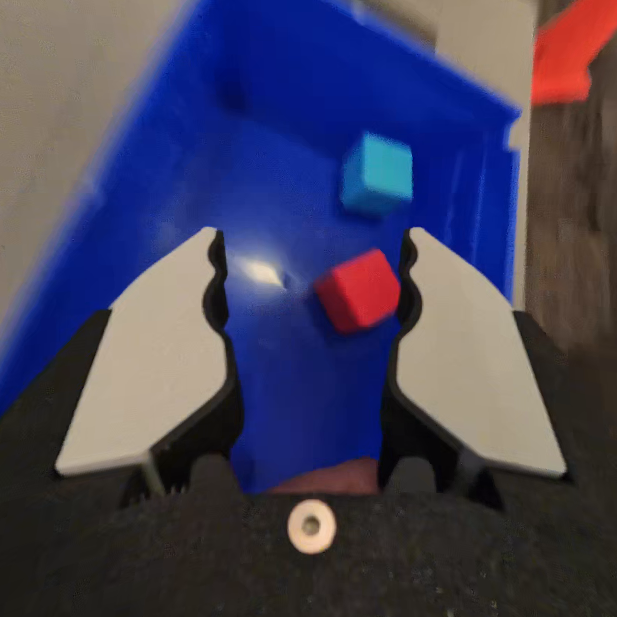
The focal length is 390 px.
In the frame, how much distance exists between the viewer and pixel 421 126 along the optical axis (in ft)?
0.91

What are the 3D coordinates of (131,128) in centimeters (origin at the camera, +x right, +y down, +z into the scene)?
(-7.7, -8.0, 16.1)

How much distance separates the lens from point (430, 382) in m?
0.07

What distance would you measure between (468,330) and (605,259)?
5.936 ft

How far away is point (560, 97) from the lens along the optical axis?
1.50 metres

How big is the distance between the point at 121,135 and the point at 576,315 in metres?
1.60

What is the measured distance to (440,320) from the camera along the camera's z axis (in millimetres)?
88

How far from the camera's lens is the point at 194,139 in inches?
10.44

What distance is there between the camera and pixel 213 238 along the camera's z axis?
114 mm

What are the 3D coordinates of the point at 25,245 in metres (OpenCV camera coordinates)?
(-0.168, -0.040, 0.229)

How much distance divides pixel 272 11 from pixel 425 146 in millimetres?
149

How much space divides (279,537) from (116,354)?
4.9 cm

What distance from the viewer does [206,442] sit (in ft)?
0.24

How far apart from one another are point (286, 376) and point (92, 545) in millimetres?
219

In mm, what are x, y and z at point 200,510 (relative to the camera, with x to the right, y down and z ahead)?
(-14, 26, 55)

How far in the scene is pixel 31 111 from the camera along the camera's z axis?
238 millimetres

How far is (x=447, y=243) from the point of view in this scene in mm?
271
